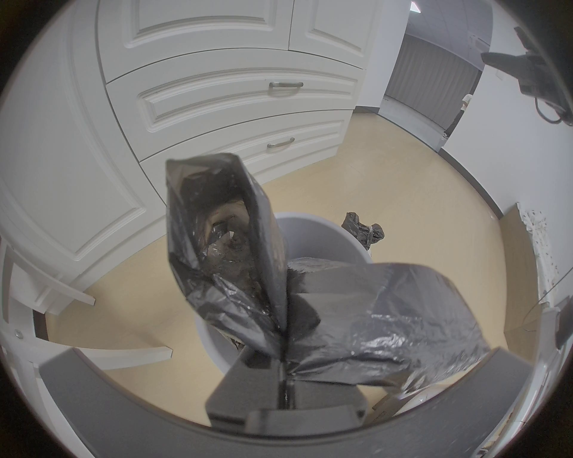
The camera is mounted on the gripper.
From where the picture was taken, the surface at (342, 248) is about 22.5 centimeters away.
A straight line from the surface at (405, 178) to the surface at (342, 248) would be 90.8 centimeters long.
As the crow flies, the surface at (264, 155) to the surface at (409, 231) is 64.3 centimeters.
